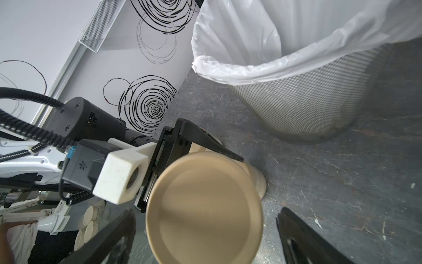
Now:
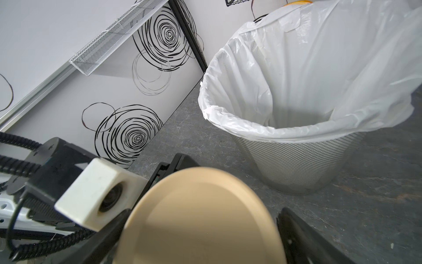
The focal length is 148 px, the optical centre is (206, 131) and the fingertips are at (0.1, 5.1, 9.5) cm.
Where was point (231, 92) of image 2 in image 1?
[229, 40]
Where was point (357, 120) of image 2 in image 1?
[344, 36]
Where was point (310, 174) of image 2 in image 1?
[317, 118]
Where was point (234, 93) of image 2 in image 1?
[233, 41]
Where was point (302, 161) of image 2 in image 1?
[299, 103]
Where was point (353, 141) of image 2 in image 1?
[356, 68]
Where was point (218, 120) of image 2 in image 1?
[204, 70]
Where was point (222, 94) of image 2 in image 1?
[216, 44]
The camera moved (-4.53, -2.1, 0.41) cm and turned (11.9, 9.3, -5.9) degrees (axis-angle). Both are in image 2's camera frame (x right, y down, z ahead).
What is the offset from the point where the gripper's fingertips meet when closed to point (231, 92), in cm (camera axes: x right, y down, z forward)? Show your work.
Match in image 1: (229, 40)
Lens distortion: small
With the camera's turn undone = (229, 40) rotated by (-11.9, -9.3, 5.9) degrees = (210, 80)
Parallax in x = 210 - 231 = -21 px
Pixels from centre = 210 - 206 = 4 px
Depth = (focal length · move right - pixels from centre · move ahead) / parallax = (148 · (-4.53) - 4 · 0.41) / (-21) = (-670.44 - 1.64) / (-21) = -672.08 / (-21) = 32.0 cm
Right of the camera ≈ 5.4 cm
Down from the camera ≈ -7.9 cm
Offset = (right, down, depth) - fingertips = (5.4, -7.9, 32.0) - (0.1, 5.1, 9.5) = (5.3, -13.0, 22.5) cm
Between the fingers? no
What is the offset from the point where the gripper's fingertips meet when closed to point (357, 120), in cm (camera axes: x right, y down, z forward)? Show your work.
Match in image 1: (344, 36)
Lens distortion: small
With the camera's turn undone = (344, 36) rotated by (-11.9, -9.3, 5.9) degrees = (301, 93)
Parallax in x = 301 - 357 = -56 px
Pixels from centre = 301 - 206 = 95 px
Depth = (focal length · move right - pixels from centre · move ahead) / parallax = (148 · (-4.53) - 95 · 0.41) / (-56) = (-670.44 - 38.95) / (-56) = -709.39 / (-56) = 12.7 cm
Right of the camera = (x - centre x) · depth / focal length = (357 - 206) · 12.7 / 148 = 13.0 cm
Down from the camera = (y - centre y) · depth / focal length = (120 - 131) · 12.7 / 148 = -0.9 cm
Offset = (right, down, depth) - fingertips = (13.0, -0.9, 12.7) - (0.1, 5.1, 9.5) = (12.9, -6.0, 3.2) cm
Between the fingers? no
